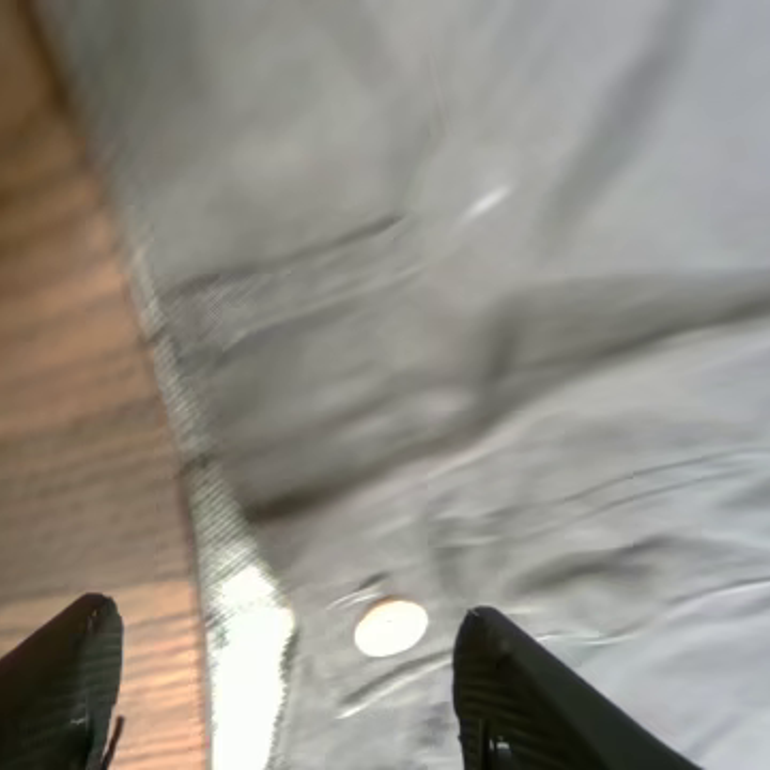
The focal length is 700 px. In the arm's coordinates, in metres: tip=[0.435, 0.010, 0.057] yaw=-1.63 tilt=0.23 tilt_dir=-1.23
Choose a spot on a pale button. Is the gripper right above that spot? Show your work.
Pale button: pixel (388, 632)
Where the gripper would land: (229, 439)
Gap right in the picture ~ 0.042 m
Gap up in the picture ~ -0.062 m
Picture right, in the arm's axes = (cos(yaw), sin(yaw)) = (cos(-1.63), sin(-1.63)) = (-0.059, -0.998)
Picture up, in the arm's axes = (-sin(yaw), cos(yaw)) = (0.998, -0.059)
Move = gap right * picture right + gap up * picture up = 0.042 * (-0.059, -0.998) + (-0.062) * (0.998, -0.059) = (-0.064, -0.038) m
Target = tip + move = (0.435, 0.010) + (-0.064, -0.038) = (0.371, -0.028) m
Length of the move = sqrt((-0.064)**2 + (-0.038)**2) = 0.074 m
Lined up (within 0.02 m)? 0.074 >= 0.02, so no
